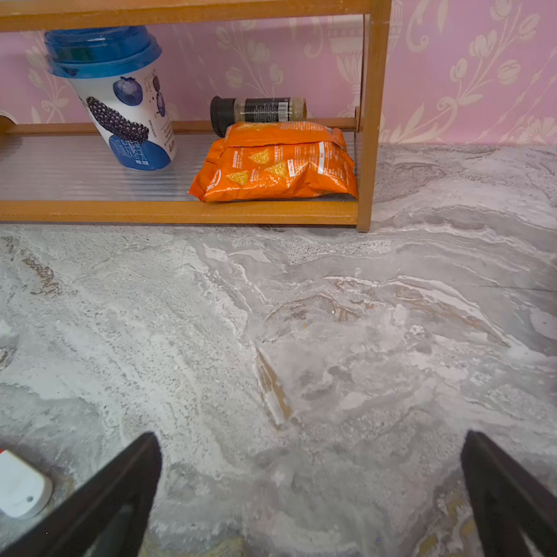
[request] Need to align with the white usb drive @ <12, 484>: what's my horizontal and vertical correction? Use centimetres. Positive means right and down.
[reply] -15.0, 7.1
[request] How far does the TCP still need to travel forward to reach the level of the white usb drive @ <12, 484>? Use centimetres.
[reply] 3.2
